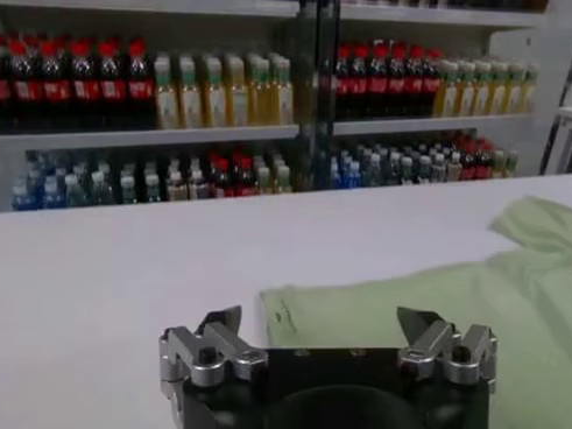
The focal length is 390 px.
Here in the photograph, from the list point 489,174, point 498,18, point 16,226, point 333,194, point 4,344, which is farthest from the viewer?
point 489,174

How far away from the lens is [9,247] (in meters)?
0.429

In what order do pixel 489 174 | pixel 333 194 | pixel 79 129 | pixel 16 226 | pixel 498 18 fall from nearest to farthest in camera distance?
pixel 16 226 < pixel 333 194 < pixel 79 129 < pixel 498 18 < pixel 489 174

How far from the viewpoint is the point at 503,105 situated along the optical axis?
57.49 inches

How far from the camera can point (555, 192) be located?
24.22 inches

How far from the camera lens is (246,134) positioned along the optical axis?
1.222 m

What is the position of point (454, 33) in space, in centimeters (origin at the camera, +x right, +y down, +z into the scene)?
(72.6, -77.7, 162.8)

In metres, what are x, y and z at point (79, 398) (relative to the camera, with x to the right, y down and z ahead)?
(-0.141, 0.126, 0.264)

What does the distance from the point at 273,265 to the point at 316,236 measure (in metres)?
0.083

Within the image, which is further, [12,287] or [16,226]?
[16,226]

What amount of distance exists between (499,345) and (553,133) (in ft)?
4.827

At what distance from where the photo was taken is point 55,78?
1.052 metres

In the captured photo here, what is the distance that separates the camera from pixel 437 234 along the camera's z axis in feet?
1.581

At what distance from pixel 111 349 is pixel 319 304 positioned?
0.586 ft

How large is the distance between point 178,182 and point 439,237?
3.104 feet

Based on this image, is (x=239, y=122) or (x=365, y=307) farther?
(x=239, y=122)

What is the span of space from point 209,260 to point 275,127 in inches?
34.88

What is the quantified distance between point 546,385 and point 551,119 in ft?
4.947

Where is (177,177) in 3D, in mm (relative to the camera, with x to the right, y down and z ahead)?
(-346, -117, 1245)

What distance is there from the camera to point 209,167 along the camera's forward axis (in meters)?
1.331

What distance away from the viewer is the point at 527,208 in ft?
1.778

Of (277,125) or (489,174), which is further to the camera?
(489,174)

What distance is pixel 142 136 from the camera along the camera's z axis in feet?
3.734
